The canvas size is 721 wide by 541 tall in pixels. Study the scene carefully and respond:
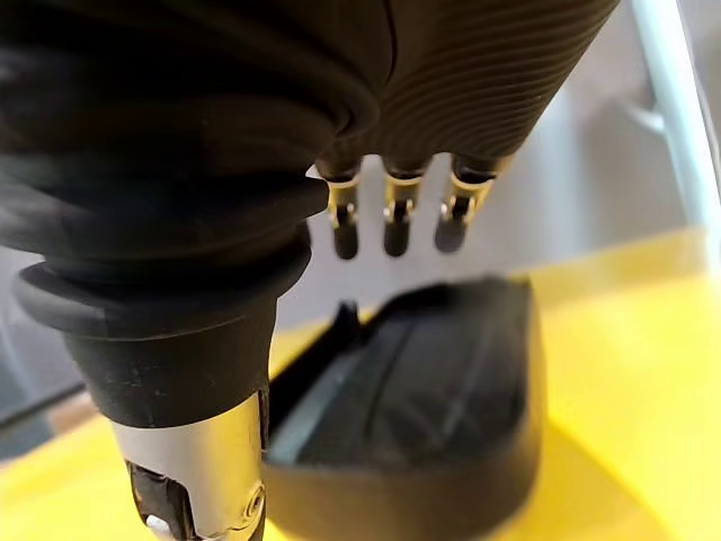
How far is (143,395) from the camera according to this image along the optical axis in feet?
0.22

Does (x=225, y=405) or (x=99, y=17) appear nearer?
(x=99, y=17)

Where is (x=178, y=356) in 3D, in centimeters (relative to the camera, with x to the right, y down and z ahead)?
(-3.4, 1.4, 6.6)

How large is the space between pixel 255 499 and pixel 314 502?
6.2 cm

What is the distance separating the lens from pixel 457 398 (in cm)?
17.6

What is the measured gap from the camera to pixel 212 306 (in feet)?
0.20

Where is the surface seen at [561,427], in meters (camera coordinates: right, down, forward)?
(0.093, 0.064, 0.151)

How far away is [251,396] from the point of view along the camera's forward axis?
84mm

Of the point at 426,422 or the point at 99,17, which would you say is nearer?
the point at 99,17

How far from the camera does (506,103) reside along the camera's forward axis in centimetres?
7.4

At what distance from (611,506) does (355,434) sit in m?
0.10

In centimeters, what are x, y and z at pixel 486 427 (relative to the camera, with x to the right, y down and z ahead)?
(5.8, 6.3, 14.9)

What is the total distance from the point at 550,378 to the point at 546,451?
52mm

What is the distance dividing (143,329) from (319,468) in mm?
115

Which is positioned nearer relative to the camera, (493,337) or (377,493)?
(377,493)

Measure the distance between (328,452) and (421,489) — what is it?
0.141ft

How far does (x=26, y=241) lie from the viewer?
0.05 metres

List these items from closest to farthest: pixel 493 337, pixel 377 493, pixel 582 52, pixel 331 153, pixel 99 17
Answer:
pixel 99 17
pixel 582 52
pixel 331 153
pixel 377 493
pixel 493 337

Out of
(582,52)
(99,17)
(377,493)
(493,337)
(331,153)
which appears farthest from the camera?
(493,337)

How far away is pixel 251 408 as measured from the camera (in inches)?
3.35

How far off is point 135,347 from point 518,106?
0.305ft

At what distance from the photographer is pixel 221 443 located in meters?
0.08

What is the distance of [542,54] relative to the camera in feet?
0.20
